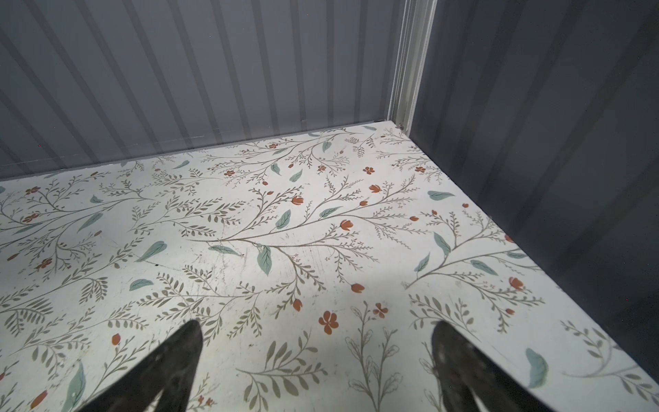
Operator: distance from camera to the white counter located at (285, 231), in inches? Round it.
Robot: 10 in
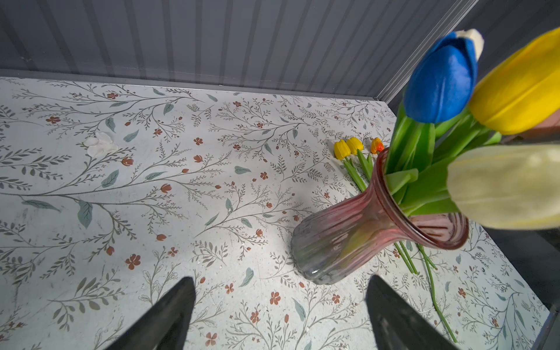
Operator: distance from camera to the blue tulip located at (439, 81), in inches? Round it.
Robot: 4 in
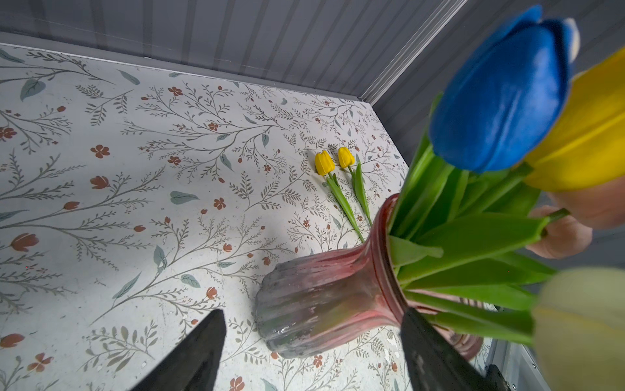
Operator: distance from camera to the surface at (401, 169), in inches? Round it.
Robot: 26 in
